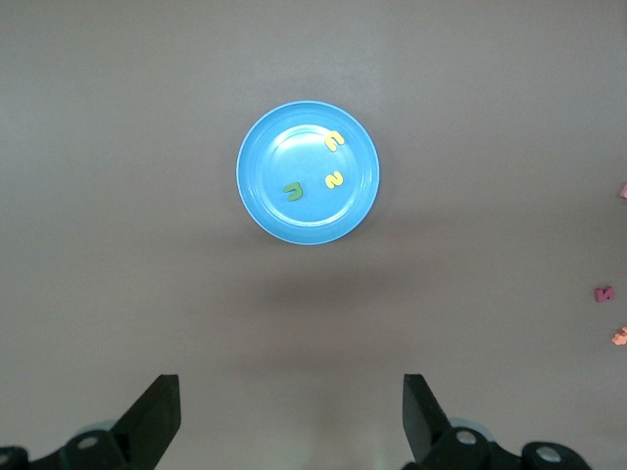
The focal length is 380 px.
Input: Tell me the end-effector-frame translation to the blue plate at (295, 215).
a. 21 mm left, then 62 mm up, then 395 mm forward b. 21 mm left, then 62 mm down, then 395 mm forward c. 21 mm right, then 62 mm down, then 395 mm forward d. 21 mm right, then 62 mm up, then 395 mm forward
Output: a
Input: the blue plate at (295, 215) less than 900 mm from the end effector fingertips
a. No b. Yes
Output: b
